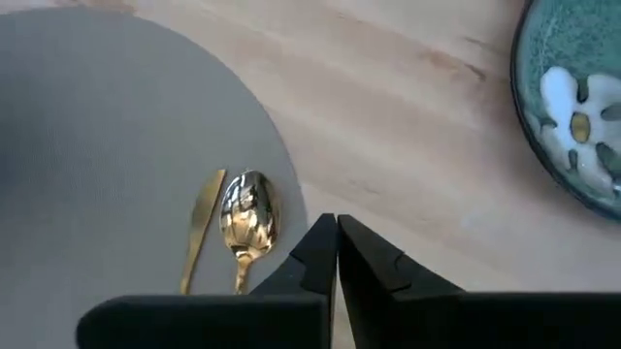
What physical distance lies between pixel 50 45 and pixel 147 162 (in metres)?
0.124

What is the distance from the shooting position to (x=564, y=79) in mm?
219

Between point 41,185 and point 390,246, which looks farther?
point 41,185

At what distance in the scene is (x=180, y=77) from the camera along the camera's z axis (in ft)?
0.778

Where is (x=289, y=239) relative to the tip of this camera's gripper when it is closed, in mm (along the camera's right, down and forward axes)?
(-24, 28, 114)

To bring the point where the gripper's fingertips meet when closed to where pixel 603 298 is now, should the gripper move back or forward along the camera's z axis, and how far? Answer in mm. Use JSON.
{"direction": "back", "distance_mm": 74}

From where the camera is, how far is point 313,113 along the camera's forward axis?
9.13 inches

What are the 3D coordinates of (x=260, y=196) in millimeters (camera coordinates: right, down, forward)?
(-34, 15, 222)

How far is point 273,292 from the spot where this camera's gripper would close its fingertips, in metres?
0.054

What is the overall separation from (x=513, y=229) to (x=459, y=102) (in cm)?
9.8

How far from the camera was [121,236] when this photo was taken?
226mm

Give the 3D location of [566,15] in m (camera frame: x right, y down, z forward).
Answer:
(0.181, -0.111, 0.219)

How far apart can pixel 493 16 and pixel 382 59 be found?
9.1 cm

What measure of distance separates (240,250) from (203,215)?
0.037 m

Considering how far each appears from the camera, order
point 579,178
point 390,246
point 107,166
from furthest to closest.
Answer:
point 107,166
point 579,178
point 390,246

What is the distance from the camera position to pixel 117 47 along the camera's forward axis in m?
0.241

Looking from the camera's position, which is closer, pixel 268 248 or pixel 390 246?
pixel 390 246

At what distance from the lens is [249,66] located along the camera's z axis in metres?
0.237

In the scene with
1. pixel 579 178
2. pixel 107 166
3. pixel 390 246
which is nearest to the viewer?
pixel 390 246

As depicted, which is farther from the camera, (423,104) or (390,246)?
(423,104)

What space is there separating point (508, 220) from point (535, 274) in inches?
1.60

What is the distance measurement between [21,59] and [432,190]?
1.074ft

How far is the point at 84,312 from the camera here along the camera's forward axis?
22.2 centimetres

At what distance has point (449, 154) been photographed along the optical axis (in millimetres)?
226

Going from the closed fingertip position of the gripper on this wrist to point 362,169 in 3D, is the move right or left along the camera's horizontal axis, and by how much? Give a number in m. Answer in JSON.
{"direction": "right", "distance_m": 0.028}

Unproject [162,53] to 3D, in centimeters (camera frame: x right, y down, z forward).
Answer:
(-11.2, -9.3, 24.0)

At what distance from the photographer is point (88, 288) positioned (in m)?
0.223
